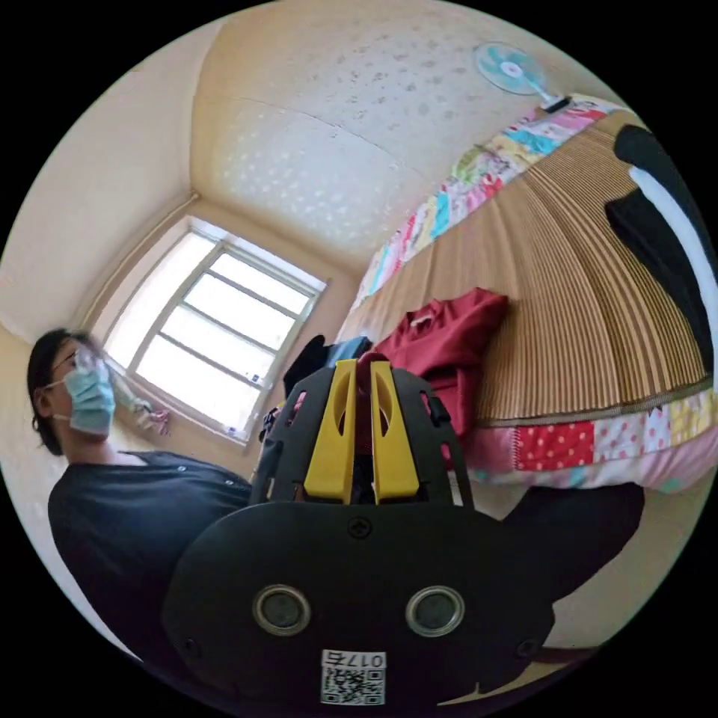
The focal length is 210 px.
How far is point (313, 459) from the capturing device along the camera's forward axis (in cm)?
6.8

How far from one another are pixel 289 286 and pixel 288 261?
0.918ft

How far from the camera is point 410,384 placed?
9.8 cm

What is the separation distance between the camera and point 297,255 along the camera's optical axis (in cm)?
191.1

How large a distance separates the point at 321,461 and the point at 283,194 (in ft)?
6.99

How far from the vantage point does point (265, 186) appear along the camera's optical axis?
1.35 meters

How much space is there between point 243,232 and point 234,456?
2175 millimetres

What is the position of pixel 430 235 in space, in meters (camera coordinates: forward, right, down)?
(0.837, 0.333, -0.606)

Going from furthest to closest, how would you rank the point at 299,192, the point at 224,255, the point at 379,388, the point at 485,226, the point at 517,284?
the point at 224,255 > the point at 299,192 > the point at 485,226 > the point at 517,284 > the point at 379,388

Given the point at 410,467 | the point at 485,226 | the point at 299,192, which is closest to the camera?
the point at 410,467

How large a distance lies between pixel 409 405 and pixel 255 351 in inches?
81.38

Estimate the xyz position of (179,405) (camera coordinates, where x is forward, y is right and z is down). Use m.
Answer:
(1.480, -1.625, 0.359)

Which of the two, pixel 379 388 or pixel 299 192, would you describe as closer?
pixel 379 388

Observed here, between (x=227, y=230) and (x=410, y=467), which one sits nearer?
(x=410, y=467)

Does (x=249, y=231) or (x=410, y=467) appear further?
(x=249, y=231)

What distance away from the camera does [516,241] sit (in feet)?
1.15

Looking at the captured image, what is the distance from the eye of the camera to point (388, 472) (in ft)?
0.21

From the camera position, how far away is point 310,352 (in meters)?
1.09

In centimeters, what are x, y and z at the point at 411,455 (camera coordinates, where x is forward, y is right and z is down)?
(6.9, 1.9, 3.1)

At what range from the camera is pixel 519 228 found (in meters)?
0.35

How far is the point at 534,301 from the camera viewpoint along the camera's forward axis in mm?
271

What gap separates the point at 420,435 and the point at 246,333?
6.995 feet

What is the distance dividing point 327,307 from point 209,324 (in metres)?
1.21
